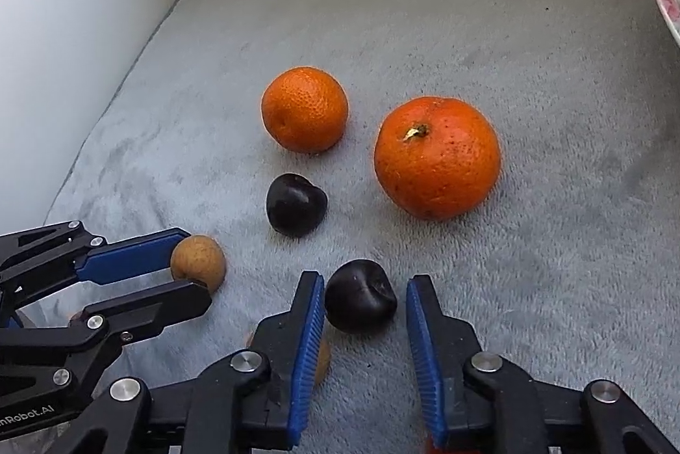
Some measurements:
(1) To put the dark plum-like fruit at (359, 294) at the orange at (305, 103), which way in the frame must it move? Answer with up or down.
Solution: up
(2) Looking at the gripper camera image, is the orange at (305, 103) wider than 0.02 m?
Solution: yes
